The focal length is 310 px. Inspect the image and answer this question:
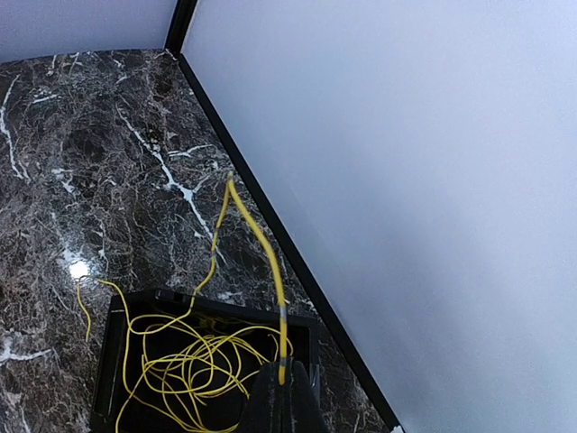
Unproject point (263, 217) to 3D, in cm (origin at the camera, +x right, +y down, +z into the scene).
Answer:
(-2.2, 0.1, 40.9)

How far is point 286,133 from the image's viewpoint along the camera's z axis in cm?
39.2

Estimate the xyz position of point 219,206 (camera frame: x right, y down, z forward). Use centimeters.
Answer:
(-7.6, -1.4, 38.3)

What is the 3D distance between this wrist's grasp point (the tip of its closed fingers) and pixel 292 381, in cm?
2.5

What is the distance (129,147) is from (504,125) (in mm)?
416

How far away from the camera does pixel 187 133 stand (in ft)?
1.40

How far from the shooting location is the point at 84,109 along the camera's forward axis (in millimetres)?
365

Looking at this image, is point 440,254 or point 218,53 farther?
point 218,53

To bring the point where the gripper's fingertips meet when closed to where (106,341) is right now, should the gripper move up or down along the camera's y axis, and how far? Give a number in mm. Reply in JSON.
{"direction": "down", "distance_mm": 51}

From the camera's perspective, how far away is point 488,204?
0.22 meters

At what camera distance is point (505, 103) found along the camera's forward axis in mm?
188

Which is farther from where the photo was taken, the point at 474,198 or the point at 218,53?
the point at 218,53

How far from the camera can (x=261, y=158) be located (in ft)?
1.45

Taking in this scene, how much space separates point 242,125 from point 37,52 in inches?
16.98

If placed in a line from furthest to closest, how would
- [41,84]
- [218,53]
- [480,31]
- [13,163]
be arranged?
[218,53], [41,84], [13,163], [480,31]

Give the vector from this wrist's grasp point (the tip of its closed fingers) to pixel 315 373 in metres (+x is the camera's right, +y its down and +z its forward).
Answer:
(0.029, 0.078, 0.140)

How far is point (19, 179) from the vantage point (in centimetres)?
27.0

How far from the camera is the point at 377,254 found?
1.064 ft

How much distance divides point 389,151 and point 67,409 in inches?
15.21

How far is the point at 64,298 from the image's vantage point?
9.48 inches

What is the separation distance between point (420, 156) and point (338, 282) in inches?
7.43

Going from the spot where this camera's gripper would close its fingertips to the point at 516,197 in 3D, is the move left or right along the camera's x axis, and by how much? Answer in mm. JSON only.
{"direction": "right", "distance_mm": 191}

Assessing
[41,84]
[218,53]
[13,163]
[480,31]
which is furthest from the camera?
[218,53]

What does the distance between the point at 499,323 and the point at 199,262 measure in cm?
31.5

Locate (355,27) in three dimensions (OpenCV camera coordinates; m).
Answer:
(0.078, -0.197, 0.273)

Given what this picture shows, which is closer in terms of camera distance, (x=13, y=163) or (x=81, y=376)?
(x=81, y=376)

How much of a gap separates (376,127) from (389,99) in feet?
0.10
